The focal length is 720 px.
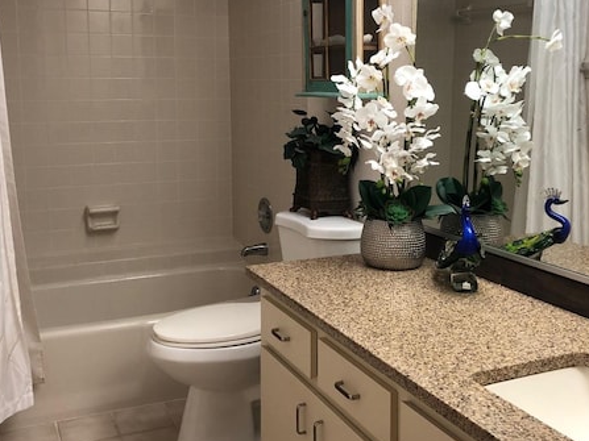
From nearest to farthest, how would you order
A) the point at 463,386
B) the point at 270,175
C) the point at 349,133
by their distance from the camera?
the point at 463,386
the point at 349,133
the point at 270,175

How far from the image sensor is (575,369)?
1.39 m

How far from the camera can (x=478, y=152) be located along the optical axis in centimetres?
194

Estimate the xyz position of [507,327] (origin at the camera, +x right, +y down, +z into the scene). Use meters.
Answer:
(0.46, 0.23, 1.55)

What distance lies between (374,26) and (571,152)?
79 cm

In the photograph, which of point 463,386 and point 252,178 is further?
point 252,178

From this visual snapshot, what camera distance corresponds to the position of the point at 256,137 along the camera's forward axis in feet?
11.4

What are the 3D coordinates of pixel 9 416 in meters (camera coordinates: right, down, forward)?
(-1.03, 0.71, 2.62)

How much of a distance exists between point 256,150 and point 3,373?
5.11 feet

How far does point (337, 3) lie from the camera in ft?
7.32

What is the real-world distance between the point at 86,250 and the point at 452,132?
2174 millimetres

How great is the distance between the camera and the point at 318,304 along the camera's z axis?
171cm

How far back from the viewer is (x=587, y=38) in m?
1.58

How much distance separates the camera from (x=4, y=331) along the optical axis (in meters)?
2.44

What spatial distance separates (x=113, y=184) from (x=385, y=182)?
6.51ft

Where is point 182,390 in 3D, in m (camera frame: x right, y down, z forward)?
(-0.47, 0.71, 3.03)

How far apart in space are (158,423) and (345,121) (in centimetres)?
156

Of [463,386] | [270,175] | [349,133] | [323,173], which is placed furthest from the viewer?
[270,175]

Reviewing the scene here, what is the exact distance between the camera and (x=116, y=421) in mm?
2842

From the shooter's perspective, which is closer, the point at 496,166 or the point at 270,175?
the point at 496,166

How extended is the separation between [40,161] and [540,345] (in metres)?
2.70

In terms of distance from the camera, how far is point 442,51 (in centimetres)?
205

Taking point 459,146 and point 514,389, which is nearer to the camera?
point 514,389
